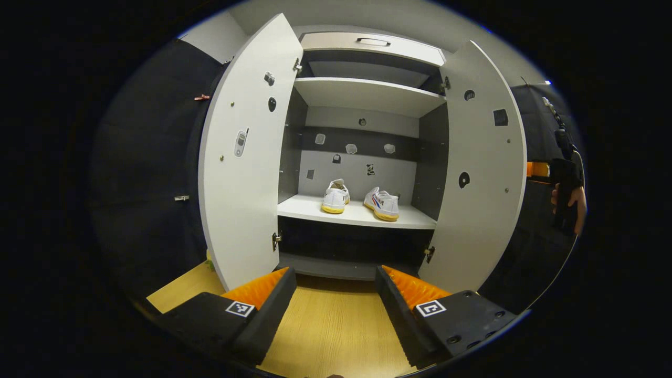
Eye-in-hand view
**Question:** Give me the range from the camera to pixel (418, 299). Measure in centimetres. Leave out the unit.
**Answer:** 7.6

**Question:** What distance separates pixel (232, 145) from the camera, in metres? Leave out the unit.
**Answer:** 0.221

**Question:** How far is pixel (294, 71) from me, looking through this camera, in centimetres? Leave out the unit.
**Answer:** 35.7

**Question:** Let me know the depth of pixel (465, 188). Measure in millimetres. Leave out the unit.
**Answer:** 292

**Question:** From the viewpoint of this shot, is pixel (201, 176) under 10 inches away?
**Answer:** yep

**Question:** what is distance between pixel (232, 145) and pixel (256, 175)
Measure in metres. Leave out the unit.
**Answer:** 0.104

